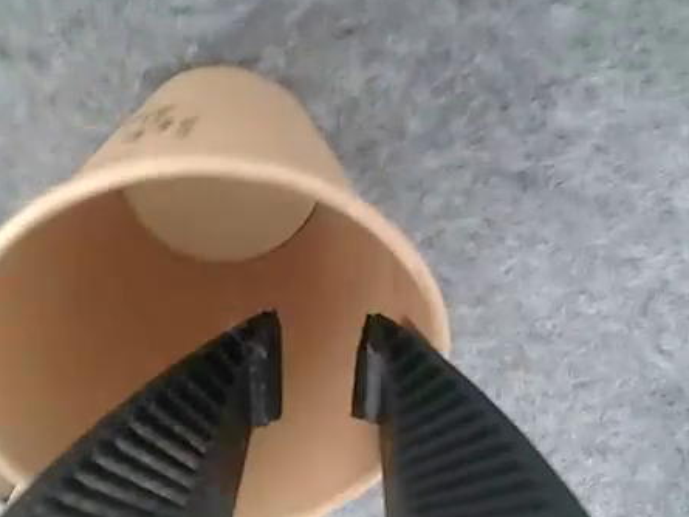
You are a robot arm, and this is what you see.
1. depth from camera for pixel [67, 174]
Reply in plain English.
Close to 0.188 m.
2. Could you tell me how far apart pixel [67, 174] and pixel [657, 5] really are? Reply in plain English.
It comes to 0.160 m.
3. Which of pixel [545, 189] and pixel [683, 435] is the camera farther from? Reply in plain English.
Pixel [683, 435] is further away.
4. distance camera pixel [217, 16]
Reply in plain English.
It's 0.172 m away.
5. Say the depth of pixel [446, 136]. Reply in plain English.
It's roughly 0.188 m from the lens.
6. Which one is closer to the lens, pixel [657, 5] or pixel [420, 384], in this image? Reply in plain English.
Pixel [420, 384] is in front.
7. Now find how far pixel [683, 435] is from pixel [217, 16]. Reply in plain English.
Looks like 0.194 m.
